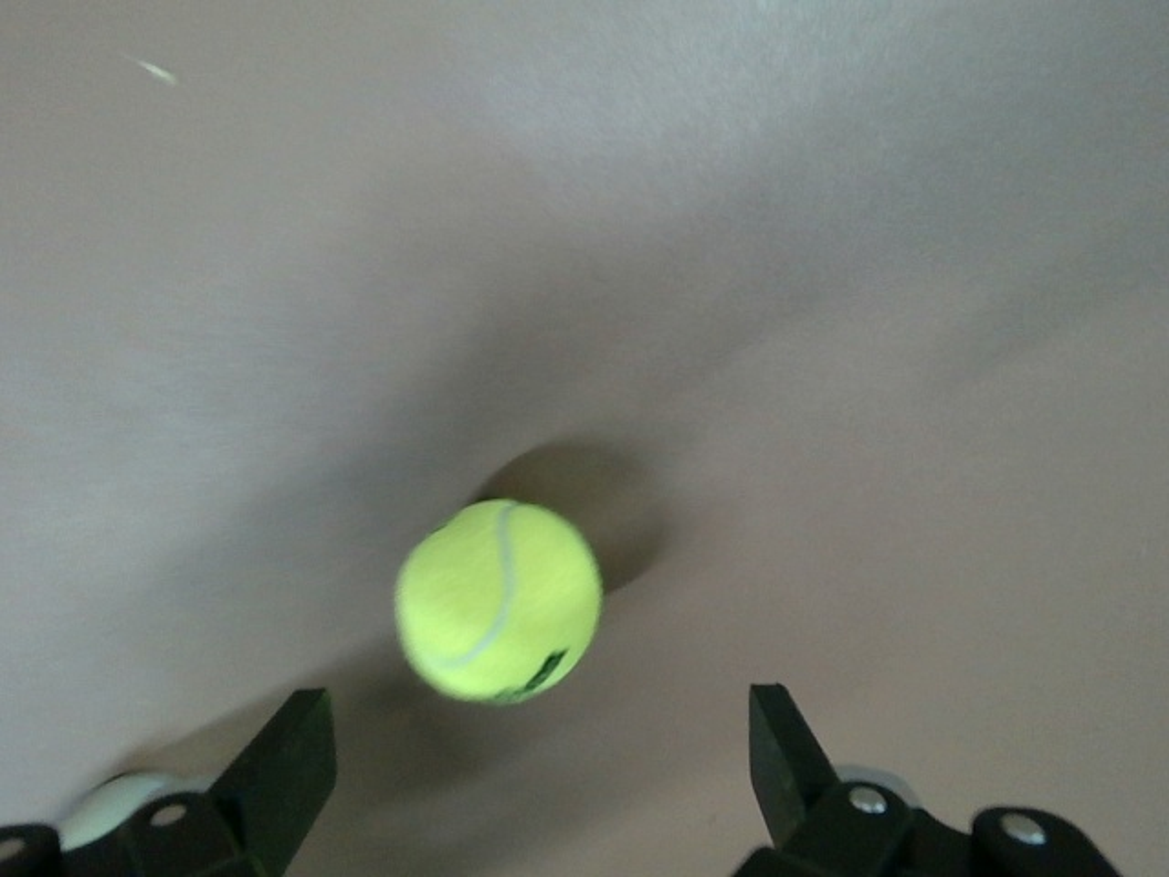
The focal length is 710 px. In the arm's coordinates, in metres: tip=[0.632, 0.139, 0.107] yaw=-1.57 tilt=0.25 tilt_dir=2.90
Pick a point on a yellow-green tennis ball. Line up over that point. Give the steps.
Yellow-green tennis ball: at (501, 585)
Going straight down, the gripper lands at: (570, 525)
Error right in the image ≈ -0.019 m
Error up in the image ≈ -0.006 m
Image right, in the arm's axes = (cos(yaw), sin(yaw)) = (cos(-1.57), sin(-1.57)) = (0.001, -1.000)
Image up, in the arm's axes = (-sin(yaw), cos(yaw)) = (1.000, 0.001)
Move = error right · image right + error up · image up = -0.019 · (0.001, -1.000) + (-0.006) · (1.000, 0.001) = (-0.006, 0.019) m
Goal = tip + move = (0.632, 0.139) + (-0.006, 0.019) = (0.626, 0.158) m
Distance to move = √((-0.006)² + 0.019²) = 0.01992 m
Already lined up (within 0.02 m)? 0.01992 < 0.02, so yes
